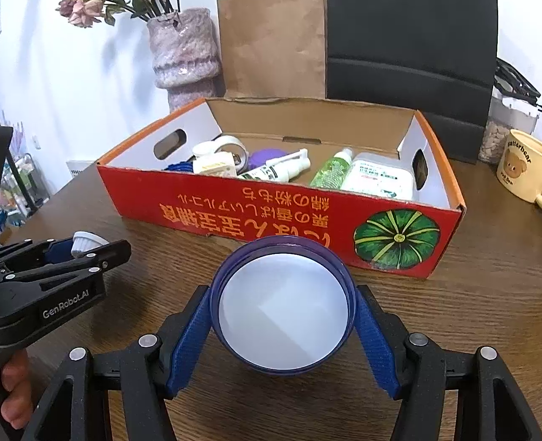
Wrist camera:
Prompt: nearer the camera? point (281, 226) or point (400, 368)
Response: Point (400, 368).

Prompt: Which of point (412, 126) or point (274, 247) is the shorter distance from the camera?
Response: Point (274, 247).

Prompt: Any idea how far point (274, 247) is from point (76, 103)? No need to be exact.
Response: Approx. 998 millimetres.

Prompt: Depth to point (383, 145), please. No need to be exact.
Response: Approx. 329 millimetres.

